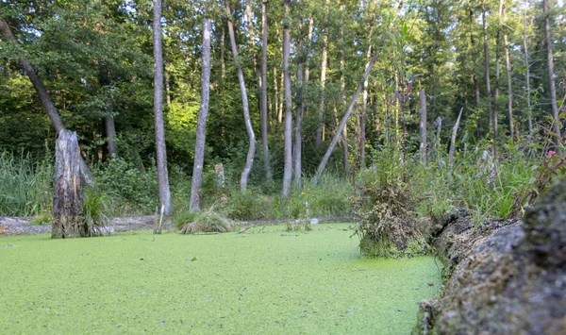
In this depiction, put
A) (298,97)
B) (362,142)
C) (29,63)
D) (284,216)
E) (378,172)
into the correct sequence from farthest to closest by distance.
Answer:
(298,97), (29,63), (284,216), (362,142), (378,172)

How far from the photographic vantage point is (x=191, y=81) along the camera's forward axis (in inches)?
551

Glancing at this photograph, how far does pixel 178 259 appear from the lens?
245cm

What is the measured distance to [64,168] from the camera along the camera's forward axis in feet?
12.8

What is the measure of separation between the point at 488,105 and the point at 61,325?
19911 mm

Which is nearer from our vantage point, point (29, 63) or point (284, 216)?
point (284, 216)

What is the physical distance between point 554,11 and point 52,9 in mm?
18973

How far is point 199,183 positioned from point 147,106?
6.16 meters

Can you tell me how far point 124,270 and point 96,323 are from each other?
0.92 metres

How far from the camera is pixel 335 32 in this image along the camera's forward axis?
38.1ft

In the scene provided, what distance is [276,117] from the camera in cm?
1741

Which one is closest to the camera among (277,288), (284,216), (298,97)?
(277,288)

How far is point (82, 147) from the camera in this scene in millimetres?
10016

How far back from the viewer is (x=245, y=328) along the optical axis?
3.62ft

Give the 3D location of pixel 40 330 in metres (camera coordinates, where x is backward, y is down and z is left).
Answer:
(-1.12, 0.53, 0.78)

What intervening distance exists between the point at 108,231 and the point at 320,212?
398 cm

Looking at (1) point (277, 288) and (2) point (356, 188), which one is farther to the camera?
(2) point (356, 188)

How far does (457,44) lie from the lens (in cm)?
1836

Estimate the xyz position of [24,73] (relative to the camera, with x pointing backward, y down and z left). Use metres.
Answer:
(-10.27, -2.78, 7.64)

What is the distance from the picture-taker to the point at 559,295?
40 centimetres

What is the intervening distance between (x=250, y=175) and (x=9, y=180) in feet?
21.1

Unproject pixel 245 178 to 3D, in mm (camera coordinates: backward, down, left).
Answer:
(-9641, 313, 1032)

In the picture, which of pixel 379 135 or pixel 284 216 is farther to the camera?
pixel 284 216
